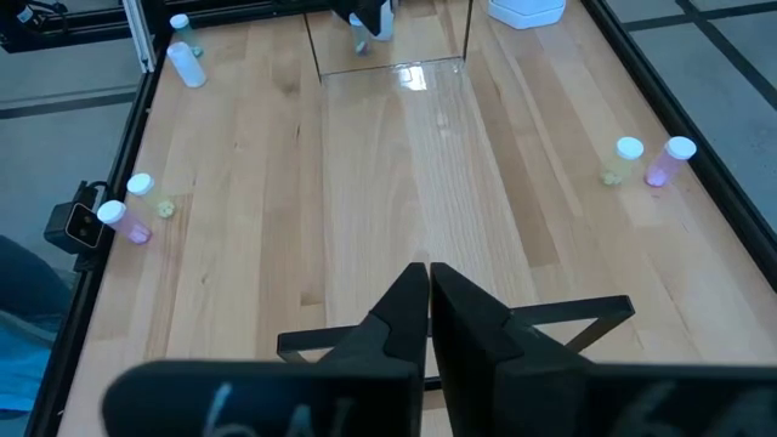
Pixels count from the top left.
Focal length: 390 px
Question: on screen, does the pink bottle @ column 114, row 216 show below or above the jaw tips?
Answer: above

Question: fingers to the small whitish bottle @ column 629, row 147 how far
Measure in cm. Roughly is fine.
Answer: 41 centimetres

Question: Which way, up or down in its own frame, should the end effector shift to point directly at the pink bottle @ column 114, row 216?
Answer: down

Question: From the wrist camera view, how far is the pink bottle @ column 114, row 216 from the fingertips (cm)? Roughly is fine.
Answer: 45 centimetres

